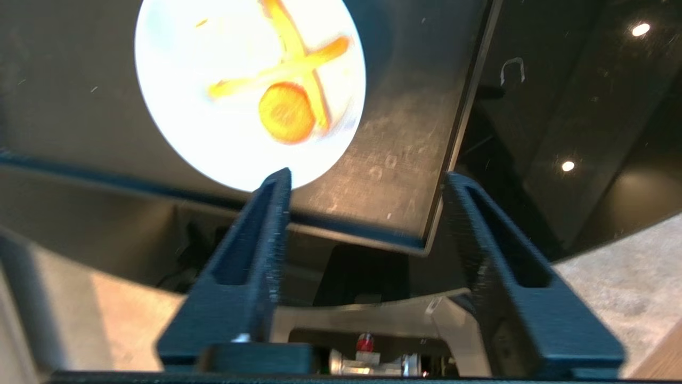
Estimate depth: point (82, 64). (Unit: centimeters)

23.6 cm

What's the distance to the dish @ (234, 128) from the camera position in centimeters?

22.1 cm

How far away does point (425, 228) sit from the point where this was shot in centimeters?

24.2 cm

Tell me if point (19, 208) is nearer to the camera than 50 cm. Yes or no?

yes

Point (383, 118) is how far from the camera in centimeters?

21.5 cm

Determine the distance from the dish @ (234, 128) to point (82, 64). (Unit: centimeters)

12.2 cm

